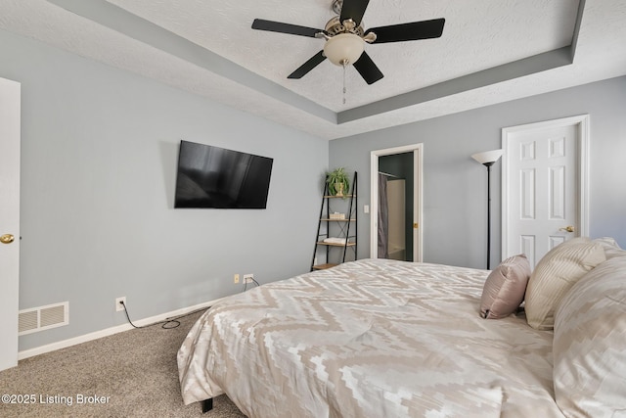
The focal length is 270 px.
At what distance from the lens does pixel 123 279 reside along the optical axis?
2.56 meters

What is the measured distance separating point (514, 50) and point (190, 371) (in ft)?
11.5

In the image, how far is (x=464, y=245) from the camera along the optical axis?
11.4 feet

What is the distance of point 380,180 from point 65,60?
3.90 meters

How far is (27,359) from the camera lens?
204cm

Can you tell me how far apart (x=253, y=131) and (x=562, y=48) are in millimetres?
3252

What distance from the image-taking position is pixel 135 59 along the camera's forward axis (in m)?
2.35

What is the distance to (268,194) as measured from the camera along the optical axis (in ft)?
12.5

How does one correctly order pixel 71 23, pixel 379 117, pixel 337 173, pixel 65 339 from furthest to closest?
pixel 337 173, pixel 379 117, pixel 65 339, pixel 71 23

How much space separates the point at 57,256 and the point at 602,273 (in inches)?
130

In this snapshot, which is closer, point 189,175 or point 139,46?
point 139,46

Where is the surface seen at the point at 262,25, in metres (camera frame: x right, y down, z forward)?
(-0.32, -1.16, 1.75)

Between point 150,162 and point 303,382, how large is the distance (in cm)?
258

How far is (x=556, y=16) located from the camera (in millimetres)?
2055

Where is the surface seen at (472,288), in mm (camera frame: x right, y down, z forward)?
(1016, 504, 1747)

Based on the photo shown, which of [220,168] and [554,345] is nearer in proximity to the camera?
[554,345]

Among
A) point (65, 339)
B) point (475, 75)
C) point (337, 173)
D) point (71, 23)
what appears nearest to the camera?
point (71, 23)

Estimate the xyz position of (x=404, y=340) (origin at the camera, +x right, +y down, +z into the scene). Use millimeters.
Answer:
(352, 504, 1058)

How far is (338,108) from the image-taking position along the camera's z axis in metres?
3.84

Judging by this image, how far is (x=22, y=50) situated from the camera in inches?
81.4

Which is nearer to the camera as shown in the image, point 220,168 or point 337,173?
point 220,168

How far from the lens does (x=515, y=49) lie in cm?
246

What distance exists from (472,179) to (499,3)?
6.36ft
